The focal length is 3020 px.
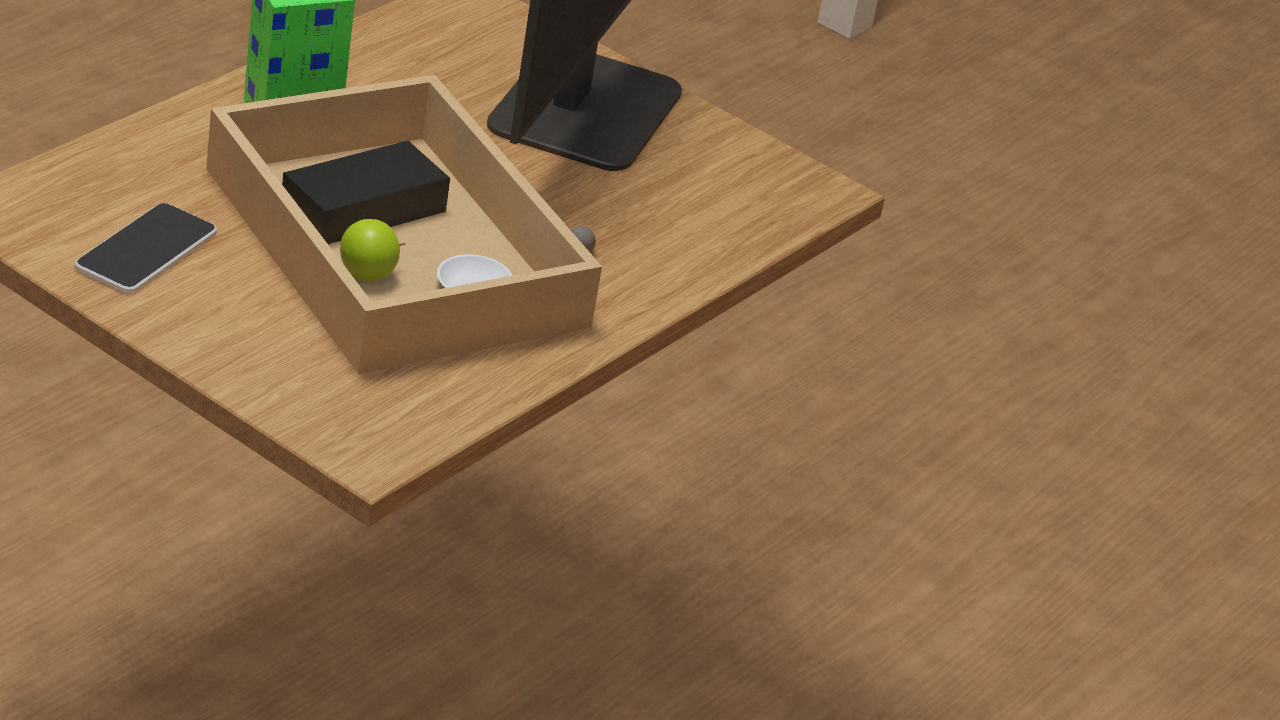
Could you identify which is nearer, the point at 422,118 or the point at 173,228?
the point at 173,228

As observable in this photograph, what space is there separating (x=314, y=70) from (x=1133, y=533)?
154.1cm

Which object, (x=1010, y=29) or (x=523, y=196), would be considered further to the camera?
(x=1010, y=29)

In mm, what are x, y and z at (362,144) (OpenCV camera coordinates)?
(-299, -232, 3249)

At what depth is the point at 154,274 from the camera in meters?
2.998

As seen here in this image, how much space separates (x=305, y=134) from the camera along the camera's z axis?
10.506 ft

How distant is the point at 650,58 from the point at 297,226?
7.172 ft

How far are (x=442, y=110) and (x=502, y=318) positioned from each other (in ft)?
1.136

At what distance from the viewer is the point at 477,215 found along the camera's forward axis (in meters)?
3.179

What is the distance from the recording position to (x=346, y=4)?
3.207m

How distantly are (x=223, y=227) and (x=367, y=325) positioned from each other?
11.04 inches

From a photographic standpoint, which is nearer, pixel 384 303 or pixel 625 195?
pixel 384 303

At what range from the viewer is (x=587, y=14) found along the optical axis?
10.652ft

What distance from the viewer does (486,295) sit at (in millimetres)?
2950

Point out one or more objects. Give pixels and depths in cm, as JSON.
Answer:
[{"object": "monitor", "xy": [583, 89], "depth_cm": 337.9}]

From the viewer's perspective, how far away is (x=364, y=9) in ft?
16.745

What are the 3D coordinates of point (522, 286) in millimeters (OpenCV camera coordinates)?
(-116, -72, 2967)

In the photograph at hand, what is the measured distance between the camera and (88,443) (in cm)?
404.5
